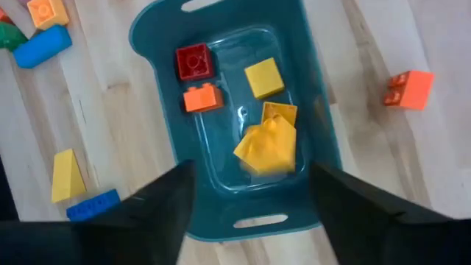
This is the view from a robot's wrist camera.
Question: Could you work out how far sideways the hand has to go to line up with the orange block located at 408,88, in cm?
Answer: 14.0 cm right

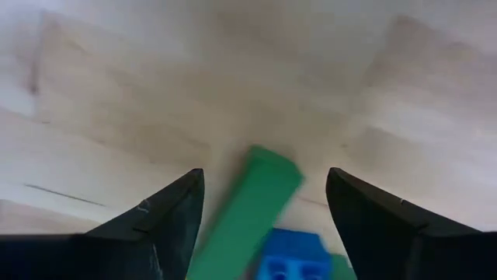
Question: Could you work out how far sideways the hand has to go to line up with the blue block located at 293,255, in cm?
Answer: 1.2 cm right

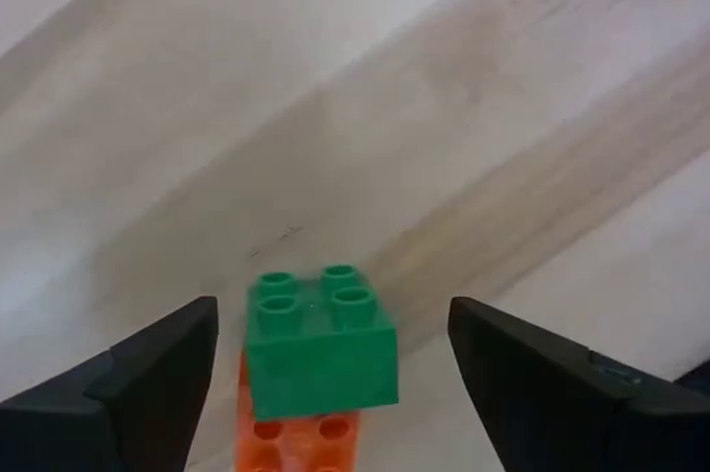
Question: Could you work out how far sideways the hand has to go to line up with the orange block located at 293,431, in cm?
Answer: 1.1 cm left

